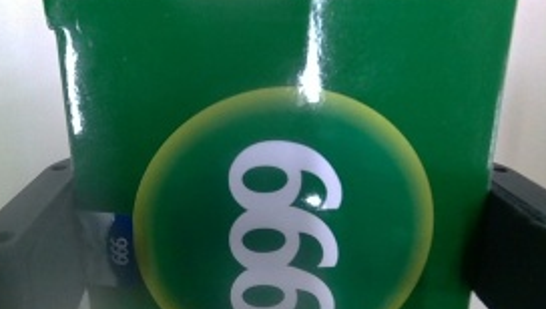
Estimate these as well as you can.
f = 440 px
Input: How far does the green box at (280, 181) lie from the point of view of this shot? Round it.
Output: 8 centimetres
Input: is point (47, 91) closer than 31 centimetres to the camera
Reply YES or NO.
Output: YES
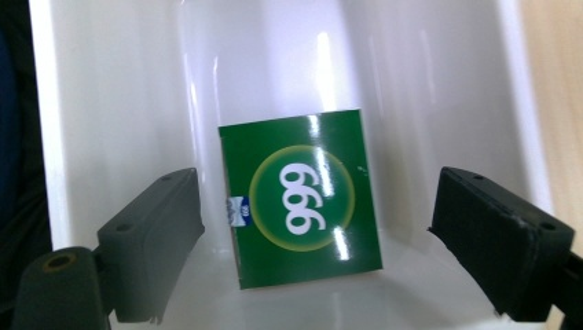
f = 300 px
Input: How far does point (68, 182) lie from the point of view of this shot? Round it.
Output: 11 centimetres
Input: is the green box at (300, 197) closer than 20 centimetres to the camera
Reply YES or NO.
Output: YES
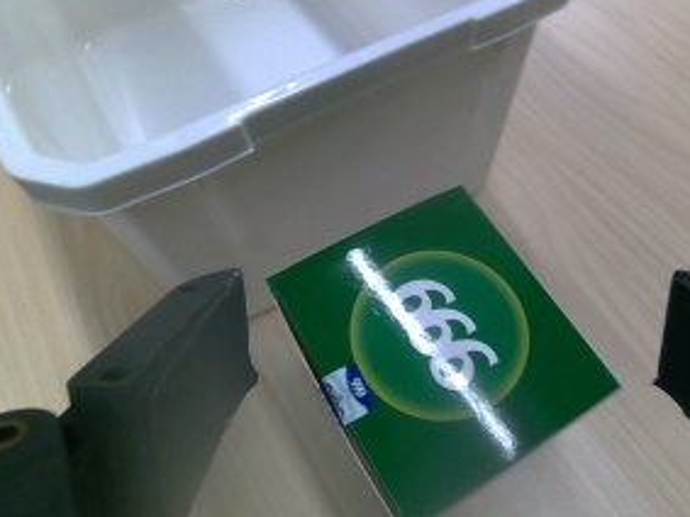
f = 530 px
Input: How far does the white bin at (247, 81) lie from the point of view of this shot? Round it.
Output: 31 centimetres
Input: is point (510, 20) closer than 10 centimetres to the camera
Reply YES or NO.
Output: NO
